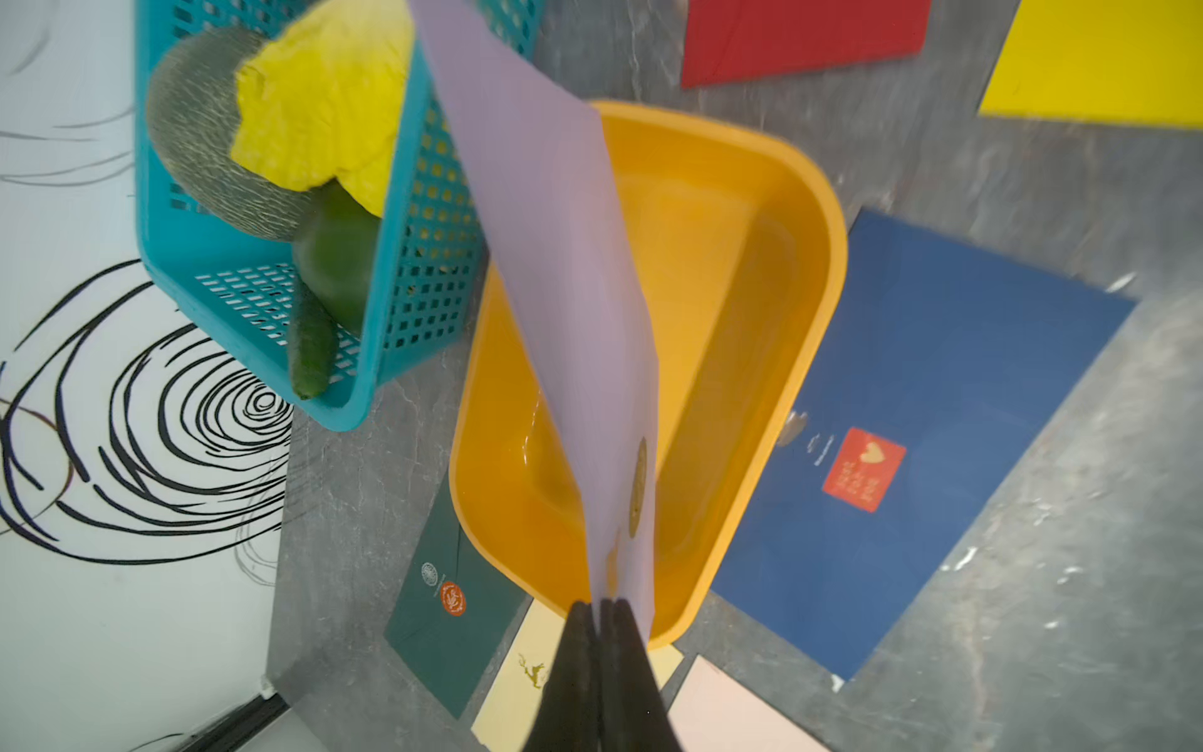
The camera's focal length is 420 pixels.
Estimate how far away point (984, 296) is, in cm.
19.4
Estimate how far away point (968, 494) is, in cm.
20.6
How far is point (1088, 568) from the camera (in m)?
0.192
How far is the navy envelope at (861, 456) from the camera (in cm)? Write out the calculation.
Actual size ≈ 21.9 cm
Opposite edges: (753, 616), (999, 255)
Size in pixels = sqrt((999 - 753)^2 + (616 - 255)^2) = 437 px
Distance from the camera = focal length * actual size / size in pixels = 420 * 21.9 / 437 = 21.0 cm
